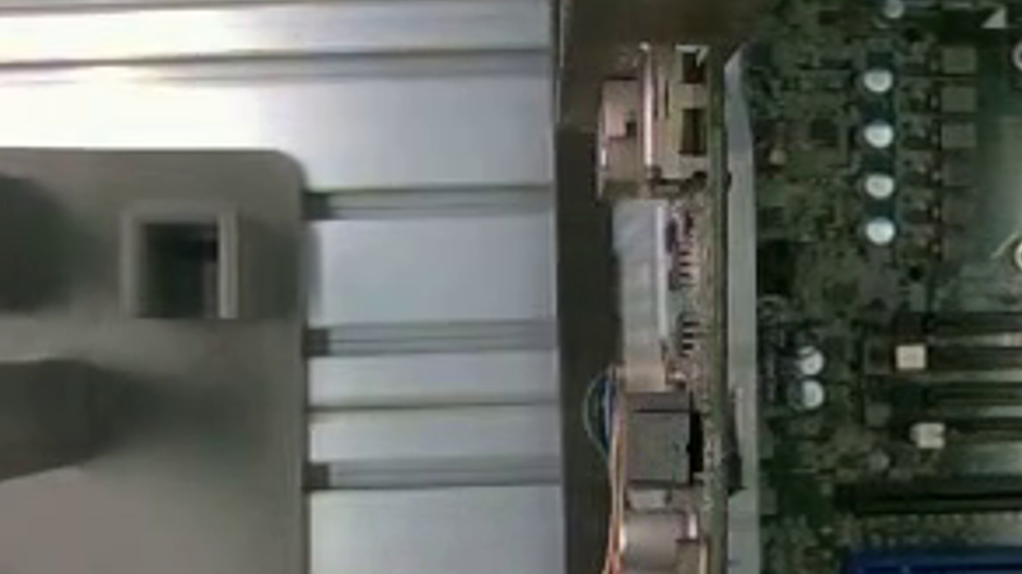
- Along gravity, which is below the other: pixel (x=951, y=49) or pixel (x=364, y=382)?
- pixel (x=364, y=382)
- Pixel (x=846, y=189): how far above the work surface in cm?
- 1.9 cm
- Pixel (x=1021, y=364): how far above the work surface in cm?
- 2.0 cm
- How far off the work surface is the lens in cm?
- 40.8 cm
